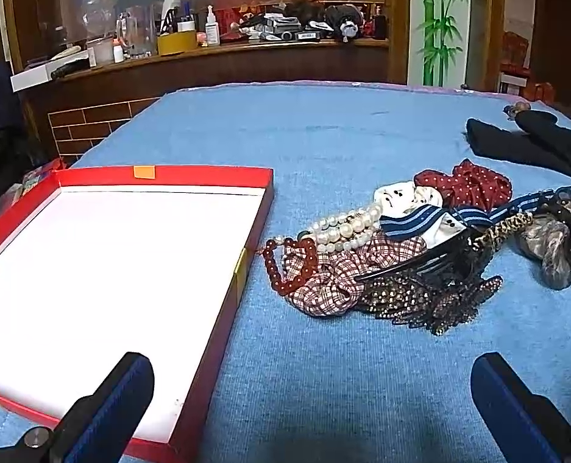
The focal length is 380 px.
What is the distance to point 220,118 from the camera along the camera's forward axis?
1.904 ft

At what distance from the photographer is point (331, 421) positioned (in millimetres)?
167

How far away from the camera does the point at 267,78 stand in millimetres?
887

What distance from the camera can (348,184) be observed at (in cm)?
36.9

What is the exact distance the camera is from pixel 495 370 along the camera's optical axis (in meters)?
0.087

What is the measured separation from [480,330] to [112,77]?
1070mm

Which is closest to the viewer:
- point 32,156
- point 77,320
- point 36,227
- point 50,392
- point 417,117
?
point 50,392

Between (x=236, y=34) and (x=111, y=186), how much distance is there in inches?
29.33

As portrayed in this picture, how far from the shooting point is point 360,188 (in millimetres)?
362

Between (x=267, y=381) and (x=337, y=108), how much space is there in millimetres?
498

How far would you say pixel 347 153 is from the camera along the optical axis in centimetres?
43.5

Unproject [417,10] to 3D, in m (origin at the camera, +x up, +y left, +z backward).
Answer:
(0.627, -0.356, -0.872)

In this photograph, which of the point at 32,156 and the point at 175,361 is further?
the point at 32,156

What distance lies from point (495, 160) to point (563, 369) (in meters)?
0.320

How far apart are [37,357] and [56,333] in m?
0.023

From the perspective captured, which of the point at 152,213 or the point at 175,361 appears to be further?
the point at 152,213

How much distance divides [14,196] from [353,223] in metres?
1.105

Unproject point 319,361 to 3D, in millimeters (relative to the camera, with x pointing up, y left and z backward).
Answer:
(-72, -18, -200)

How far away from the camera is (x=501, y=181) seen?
1.049ft

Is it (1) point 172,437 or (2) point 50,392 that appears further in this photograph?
(2) point 50,392

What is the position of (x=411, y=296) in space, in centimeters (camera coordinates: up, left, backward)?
(-3.7, -7.2, -20.4)

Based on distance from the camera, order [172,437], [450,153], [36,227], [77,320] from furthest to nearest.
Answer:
1. [450,153]
2. [36,227]
3. [77,320]
4. [172,437]

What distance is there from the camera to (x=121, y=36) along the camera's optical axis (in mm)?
869
